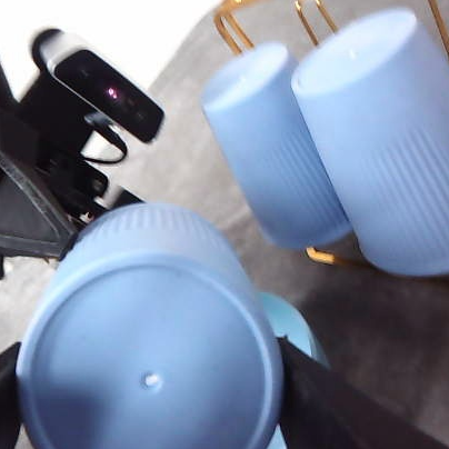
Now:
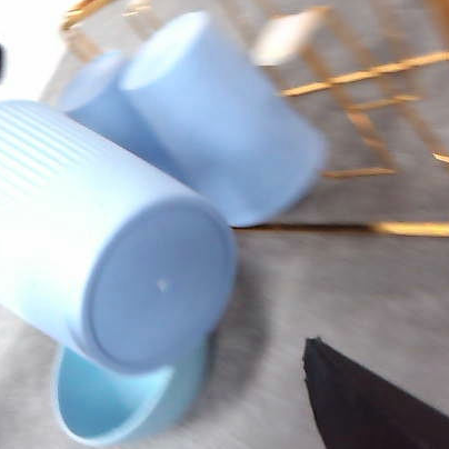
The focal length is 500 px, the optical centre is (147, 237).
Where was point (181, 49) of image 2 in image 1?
[380, 56]
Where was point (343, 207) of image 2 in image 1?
out of view
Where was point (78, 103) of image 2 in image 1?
[222, 103]
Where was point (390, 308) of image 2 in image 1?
out of view
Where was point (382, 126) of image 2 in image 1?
out of view
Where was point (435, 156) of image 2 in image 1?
out of view
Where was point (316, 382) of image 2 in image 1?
on the gripper
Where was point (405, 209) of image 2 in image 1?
out of view
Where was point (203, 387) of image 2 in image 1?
out of view
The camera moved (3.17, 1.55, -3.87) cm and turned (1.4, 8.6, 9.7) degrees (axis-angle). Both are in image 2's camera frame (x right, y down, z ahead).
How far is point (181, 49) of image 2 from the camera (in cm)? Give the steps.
Match in image 1: (380, 56)
Lens distortion: small
Corrected for the turn = (380, 56) rotated by (-1.4, -8.6, -9.7) degrees = (263, 50)
Disparity in x = 263 - 181 = 82 px
Pixels from centre = 263 - 147 = 116 px
Depth = (focal length * move right - pixels from centre * move ahead) / disparity = (500 * 3.17 - 116 * (-3.87)) / 82 = (1585 - (-448.92)) / 82 = 2033.92 / 82 = 24.8 cm
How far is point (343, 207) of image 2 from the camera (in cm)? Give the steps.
Match in image 1: out of view, so can't triangulate
Estimated depth ≈ 31.5 cm
